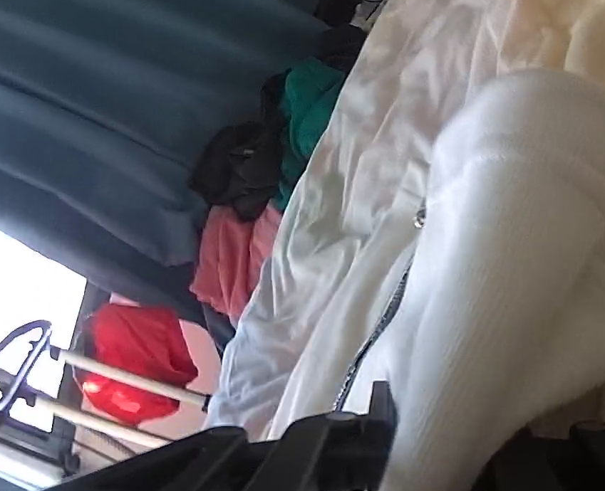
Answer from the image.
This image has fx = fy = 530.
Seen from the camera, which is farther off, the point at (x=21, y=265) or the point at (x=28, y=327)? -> the point at (x=21, y=265)
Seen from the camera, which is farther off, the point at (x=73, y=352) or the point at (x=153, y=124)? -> the point at (x=153, y=124)
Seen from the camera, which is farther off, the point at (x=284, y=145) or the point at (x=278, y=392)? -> the point at (x=284, y=145)
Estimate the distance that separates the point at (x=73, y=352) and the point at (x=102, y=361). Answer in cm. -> 7.4 centimeters
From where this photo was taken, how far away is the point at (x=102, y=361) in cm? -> 117.8 centimeters
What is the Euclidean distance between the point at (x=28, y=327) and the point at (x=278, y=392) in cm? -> 104.8 centimeters
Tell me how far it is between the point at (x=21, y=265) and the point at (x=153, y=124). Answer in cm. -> 61.8 centimeters
